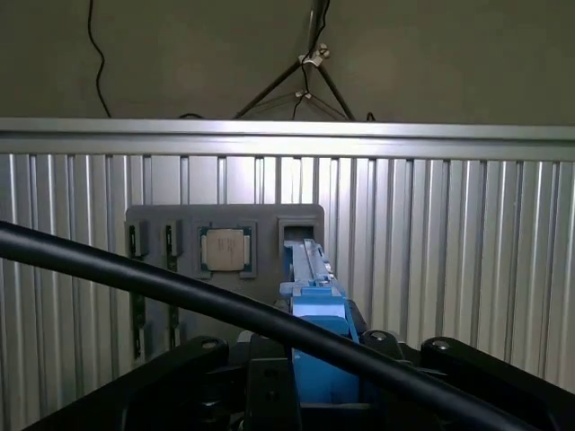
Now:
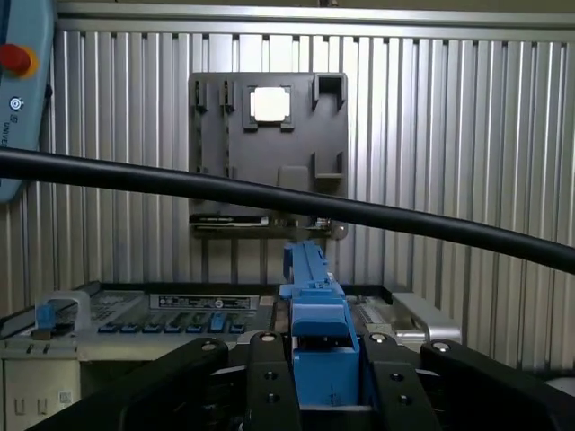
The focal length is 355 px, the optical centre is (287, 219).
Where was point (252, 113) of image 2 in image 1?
[204, 260]
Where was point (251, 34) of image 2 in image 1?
[203, 155]
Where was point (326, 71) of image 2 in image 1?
[297, 202]
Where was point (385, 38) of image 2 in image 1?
[372, 158]
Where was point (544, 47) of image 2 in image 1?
[566, 167]
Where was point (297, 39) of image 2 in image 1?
[261, 160]
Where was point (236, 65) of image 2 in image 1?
[185, 195]
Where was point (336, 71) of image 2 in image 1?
[309, 202]
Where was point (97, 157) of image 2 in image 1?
[17, 305]
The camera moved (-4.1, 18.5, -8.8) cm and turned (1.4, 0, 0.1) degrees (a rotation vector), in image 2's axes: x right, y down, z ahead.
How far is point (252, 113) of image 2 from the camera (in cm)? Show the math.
Same point in image 1: (204, 260)
Lens distortion: small
Corrected for the turn = (204, 260) rotated by (-1.4, 0, -0.1) degrees = (204, 269)
Disparity in y = 269 - 113 = 156 px
Pixels from centre = 269 - 219 = 50 px
Depth = (focal length * move down - pixels from centre * move ahead) / disparity = (355 * 18.5 - 50 * (-8.8)) / 156 = (6567.5 - (-440)) / 156 = 7007.5 / 156 = 44.9 cm
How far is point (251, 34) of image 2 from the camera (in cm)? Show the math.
Same point in image 1: (203, 155)
Lens distortion: small
Corrected for the turn = (203, 155) rotated by (-1.4, 0, -0.1) degrees = (203, 164)
Disparity in y = 164 - 34 = 130 px
Pixels from centre = 164 - 219 = -55 px
Depth = (focal length * move down - pixels from centre * move ahead) / disparity = (355 * 18.5 - (-55) * (-8.8)) / 130 = (6567.5 - 484) / 130 = 6083.5 / 130 = 46.8 cm
